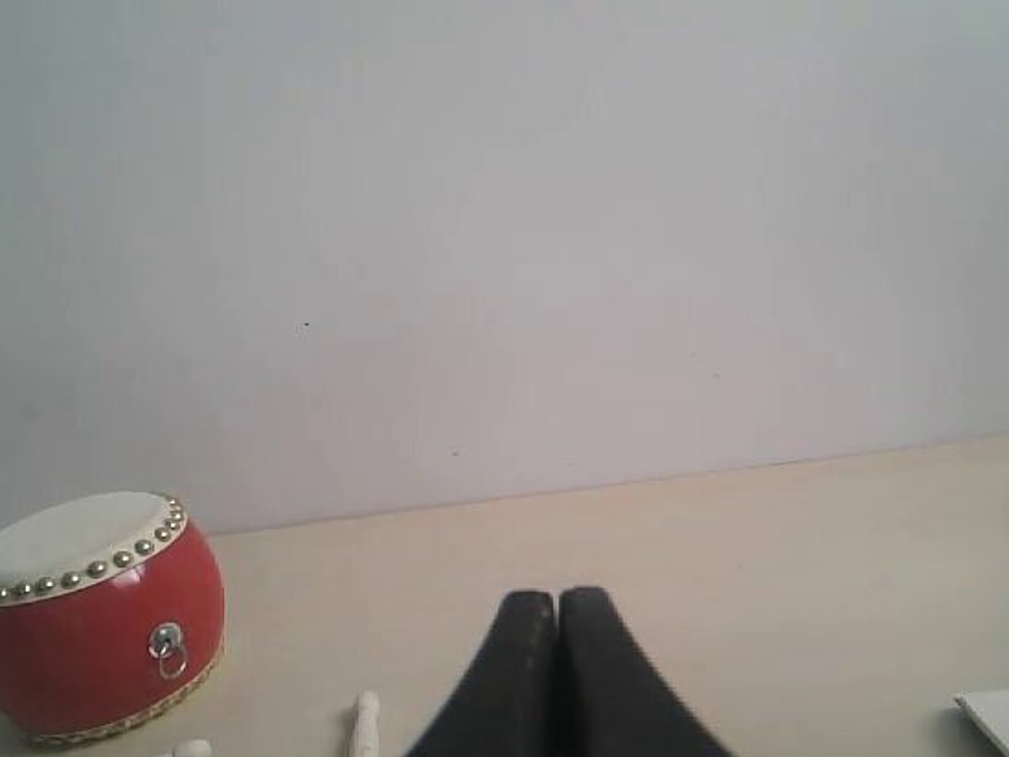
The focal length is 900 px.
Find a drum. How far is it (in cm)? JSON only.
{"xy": [90, 616], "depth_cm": 47.5}
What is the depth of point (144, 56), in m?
0.595
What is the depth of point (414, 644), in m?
0.543
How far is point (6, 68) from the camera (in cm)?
59.9
